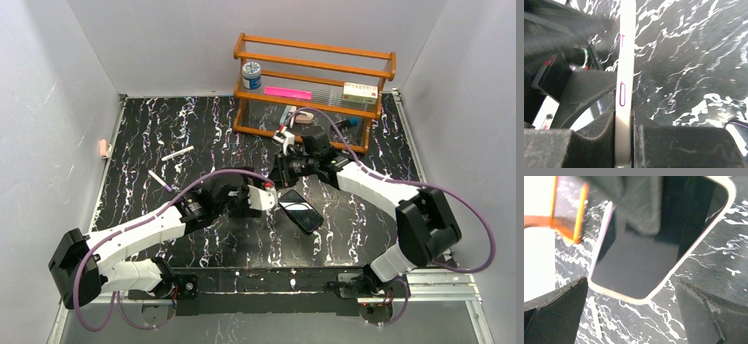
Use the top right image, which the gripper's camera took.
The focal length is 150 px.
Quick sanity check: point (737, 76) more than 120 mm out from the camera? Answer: Yes.
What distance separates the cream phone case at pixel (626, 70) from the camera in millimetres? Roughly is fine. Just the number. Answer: 115
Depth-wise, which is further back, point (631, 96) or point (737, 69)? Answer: point (737, 69)
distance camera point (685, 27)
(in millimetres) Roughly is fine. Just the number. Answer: 258
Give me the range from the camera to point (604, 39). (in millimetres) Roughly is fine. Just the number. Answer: 429
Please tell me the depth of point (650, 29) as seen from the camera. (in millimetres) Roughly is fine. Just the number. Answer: 312
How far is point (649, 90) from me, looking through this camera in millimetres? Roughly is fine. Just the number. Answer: 314
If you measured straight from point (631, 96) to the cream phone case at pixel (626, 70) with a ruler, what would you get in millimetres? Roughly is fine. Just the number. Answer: 20
